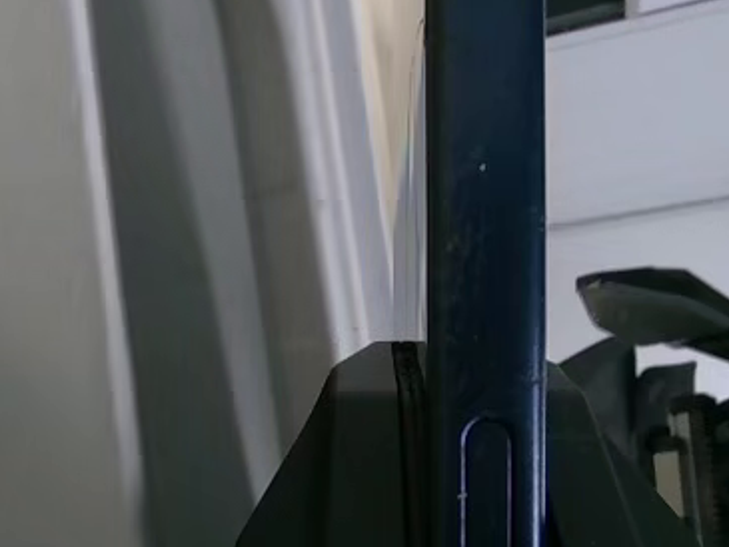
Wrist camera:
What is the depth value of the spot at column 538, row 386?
6.2 cm
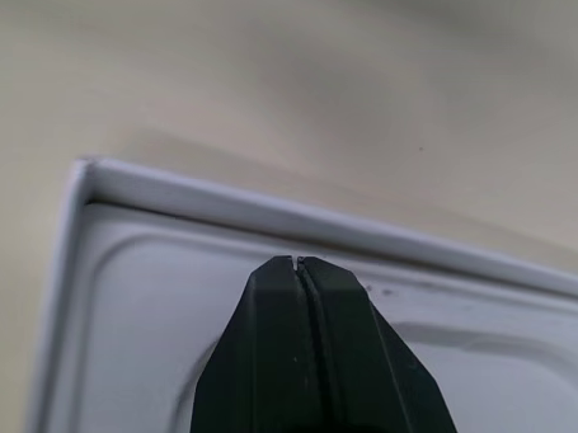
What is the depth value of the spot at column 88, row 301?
8.8 cm
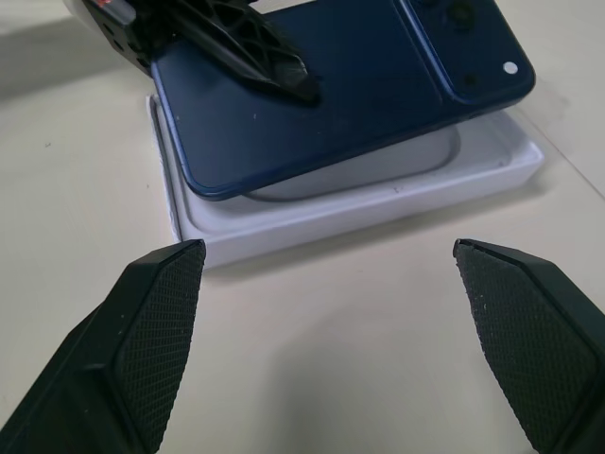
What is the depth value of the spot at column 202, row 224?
16.7 cm
